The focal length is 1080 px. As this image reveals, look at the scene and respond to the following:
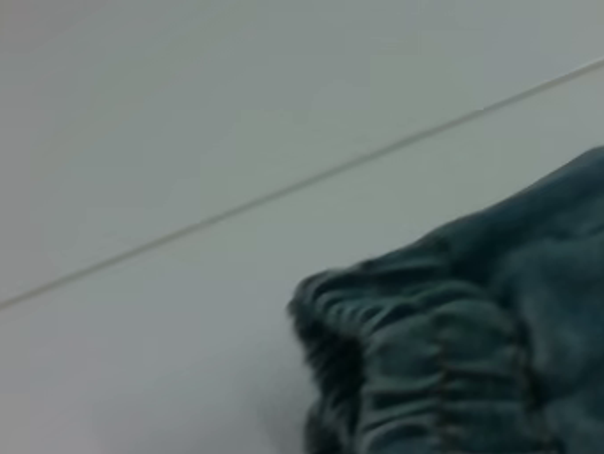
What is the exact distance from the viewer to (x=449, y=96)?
411 millimetres

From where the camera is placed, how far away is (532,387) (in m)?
0.256

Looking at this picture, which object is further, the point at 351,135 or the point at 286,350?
the point at 351,135

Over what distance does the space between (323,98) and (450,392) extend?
0.649 feet

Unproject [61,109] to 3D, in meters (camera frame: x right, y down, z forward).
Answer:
(-0.101, -0.049, 0.447)

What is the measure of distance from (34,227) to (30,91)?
0.346 ft

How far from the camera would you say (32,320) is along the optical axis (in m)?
0.340

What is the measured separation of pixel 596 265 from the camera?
0.899ft

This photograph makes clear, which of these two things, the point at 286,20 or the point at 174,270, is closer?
the point at 174,270

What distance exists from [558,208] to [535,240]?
1.1cm

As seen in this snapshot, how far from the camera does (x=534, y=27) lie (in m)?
0.446

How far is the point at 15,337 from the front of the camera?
0.334m

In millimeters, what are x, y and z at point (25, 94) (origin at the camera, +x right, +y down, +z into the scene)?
(-120, -57, 461)

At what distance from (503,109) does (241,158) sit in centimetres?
9.8

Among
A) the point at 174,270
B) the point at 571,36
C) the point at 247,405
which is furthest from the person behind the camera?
the point at 571,36

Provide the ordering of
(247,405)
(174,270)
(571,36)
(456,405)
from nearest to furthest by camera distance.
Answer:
(456,405) → (247,405) → (174,270) → (571,36)

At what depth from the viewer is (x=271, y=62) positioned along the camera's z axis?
17.84 inches

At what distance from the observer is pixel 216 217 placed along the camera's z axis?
0.370 m

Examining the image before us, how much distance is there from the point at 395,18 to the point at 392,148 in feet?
0.333

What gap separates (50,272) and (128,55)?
0.151 meters

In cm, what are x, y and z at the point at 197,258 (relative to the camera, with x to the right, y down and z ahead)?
(-3.4, 1.0, 35.4)

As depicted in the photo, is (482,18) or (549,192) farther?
(482,18)

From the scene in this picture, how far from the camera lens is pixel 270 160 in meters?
0.393
